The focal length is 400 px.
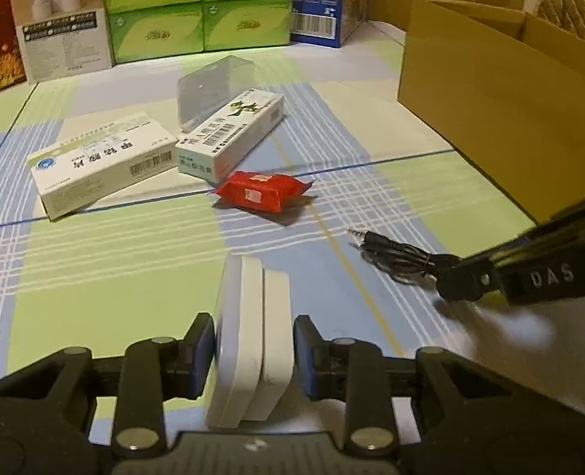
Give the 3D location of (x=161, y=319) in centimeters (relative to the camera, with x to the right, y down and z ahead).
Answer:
(-7.5, 4.8, 22.1)

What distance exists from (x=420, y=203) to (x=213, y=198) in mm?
165

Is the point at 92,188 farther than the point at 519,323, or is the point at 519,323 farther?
the point at 92,188

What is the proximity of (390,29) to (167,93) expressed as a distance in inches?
19.20

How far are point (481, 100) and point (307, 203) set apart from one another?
19.0cm

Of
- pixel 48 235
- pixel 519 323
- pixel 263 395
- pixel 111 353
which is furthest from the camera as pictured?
pixel 48 235

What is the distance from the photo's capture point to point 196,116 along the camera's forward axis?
0.364 m

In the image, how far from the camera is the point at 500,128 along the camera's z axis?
0.311m

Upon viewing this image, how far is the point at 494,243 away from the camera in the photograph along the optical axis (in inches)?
11.23

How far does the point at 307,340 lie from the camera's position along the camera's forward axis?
4.79 inches

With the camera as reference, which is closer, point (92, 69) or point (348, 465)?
point (348, 465)

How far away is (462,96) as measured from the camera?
345 millimetres

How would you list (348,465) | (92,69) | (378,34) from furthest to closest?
(378,34), (92,69), (348,465)

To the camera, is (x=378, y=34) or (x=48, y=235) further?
(x=378, y=34)

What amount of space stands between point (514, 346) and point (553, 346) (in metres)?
0.033

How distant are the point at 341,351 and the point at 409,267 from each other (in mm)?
148

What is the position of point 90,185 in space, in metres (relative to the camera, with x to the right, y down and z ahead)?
(-0.156, -0.040, 0.280)

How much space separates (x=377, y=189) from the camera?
1.063 feet

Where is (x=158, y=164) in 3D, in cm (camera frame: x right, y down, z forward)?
(-11.0, -6.1, 31.4)

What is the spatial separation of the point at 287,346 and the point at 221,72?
1.011 ft

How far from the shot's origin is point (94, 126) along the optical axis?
0.376 m

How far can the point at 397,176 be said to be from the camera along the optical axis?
1.112 ft

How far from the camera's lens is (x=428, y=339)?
22.0cm
